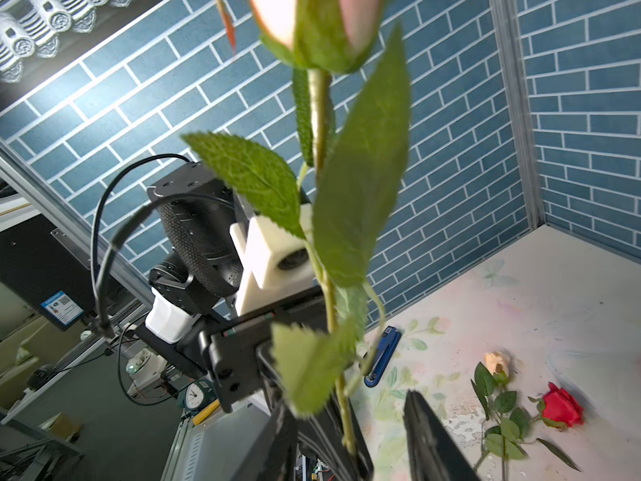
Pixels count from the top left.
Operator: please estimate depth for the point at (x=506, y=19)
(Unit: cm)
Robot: roughly 57.4 centimeters
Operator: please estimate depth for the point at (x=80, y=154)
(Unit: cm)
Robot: roughly 60.4 centimeters
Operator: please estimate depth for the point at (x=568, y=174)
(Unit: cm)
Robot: roughly 62.3 centimeters
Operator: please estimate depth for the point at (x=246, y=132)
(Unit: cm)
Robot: roughly 61.7 centimeters
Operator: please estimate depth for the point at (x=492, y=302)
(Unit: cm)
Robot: roughly 64.6 centimeters
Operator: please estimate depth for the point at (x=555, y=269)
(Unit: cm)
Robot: roughly 61.7 centimeters
